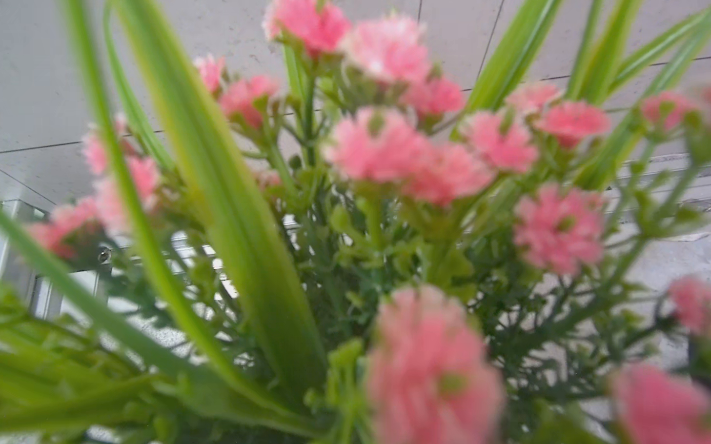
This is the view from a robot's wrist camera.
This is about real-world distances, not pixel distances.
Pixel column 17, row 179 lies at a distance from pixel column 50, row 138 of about 46 mm.
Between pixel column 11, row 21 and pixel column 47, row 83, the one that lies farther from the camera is pixel column 47, row 83.
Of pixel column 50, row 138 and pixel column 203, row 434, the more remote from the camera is pixel column 50, row 138.
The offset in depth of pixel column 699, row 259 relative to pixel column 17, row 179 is -32 mm.
